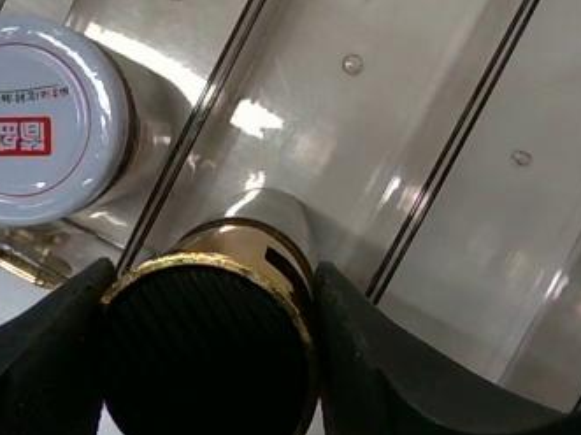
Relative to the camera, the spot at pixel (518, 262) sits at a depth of 11.6 inches.
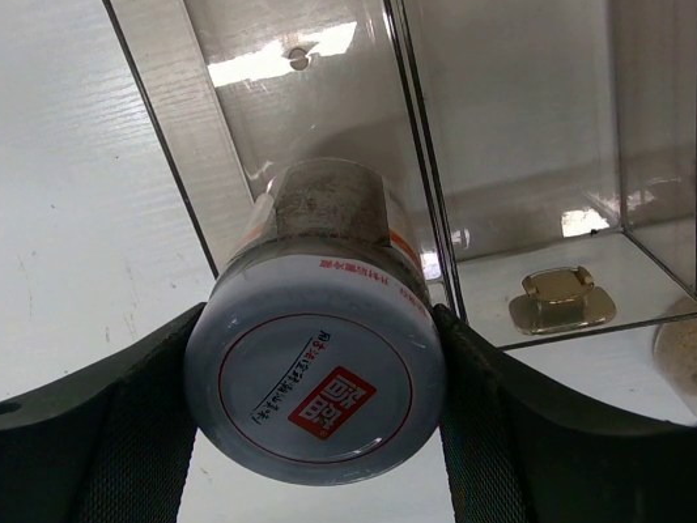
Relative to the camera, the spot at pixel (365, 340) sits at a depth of 4.2 inches.
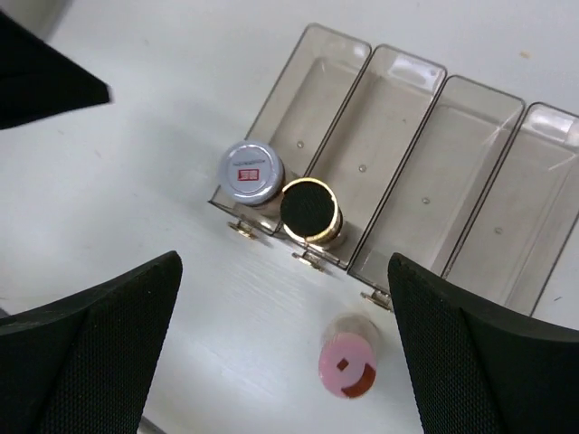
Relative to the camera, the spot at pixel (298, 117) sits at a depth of 17.1 inches.
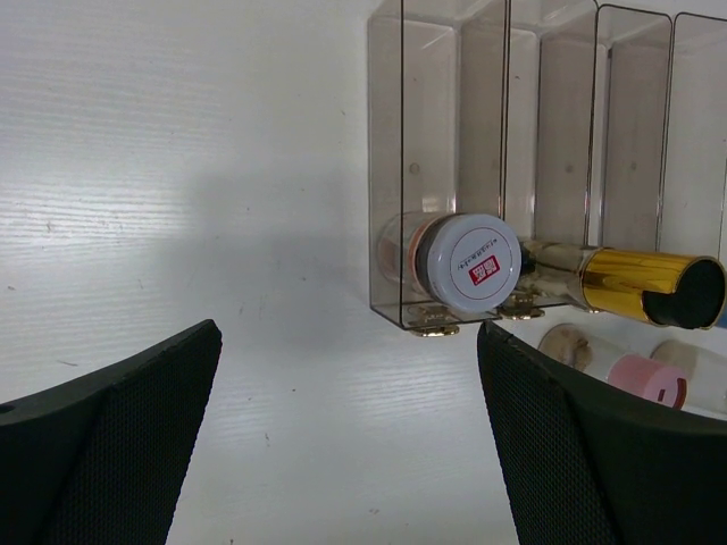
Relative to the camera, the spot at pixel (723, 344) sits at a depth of 20.1 inches.
